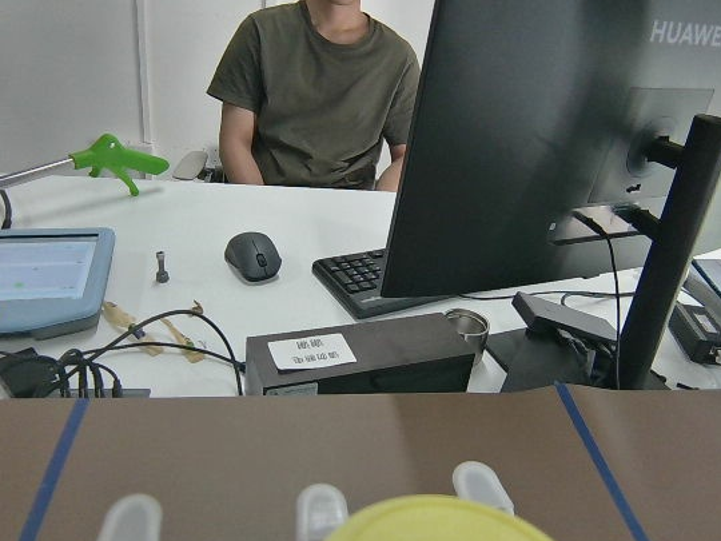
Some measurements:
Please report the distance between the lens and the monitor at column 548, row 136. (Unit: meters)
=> 0.553m
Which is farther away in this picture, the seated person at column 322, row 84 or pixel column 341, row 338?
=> the seated person at column 322, row 84
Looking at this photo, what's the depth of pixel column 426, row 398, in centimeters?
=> 52.7cm
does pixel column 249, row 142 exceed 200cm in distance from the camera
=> no
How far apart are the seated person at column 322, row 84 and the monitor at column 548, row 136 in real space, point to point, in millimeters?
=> 983mm
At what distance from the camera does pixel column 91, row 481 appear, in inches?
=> 16.6in
